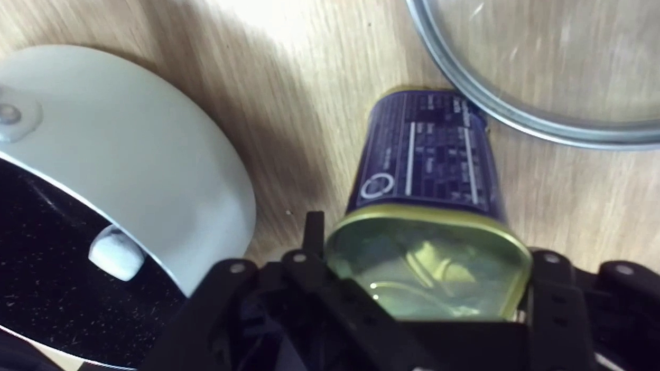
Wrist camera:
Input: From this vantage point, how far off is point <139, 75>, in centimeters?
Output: 17.5 cm
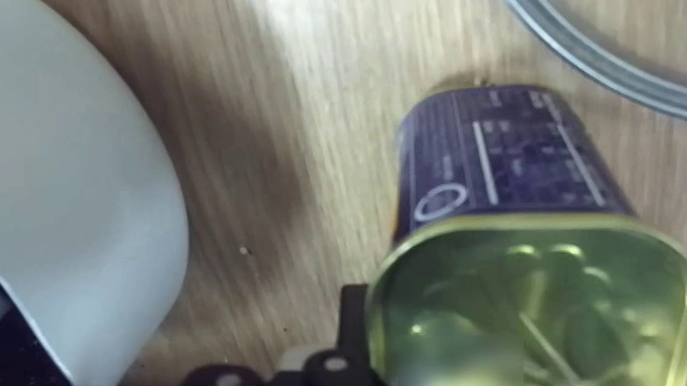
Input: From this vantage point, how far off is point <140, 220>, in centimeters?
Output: 20.1 cm
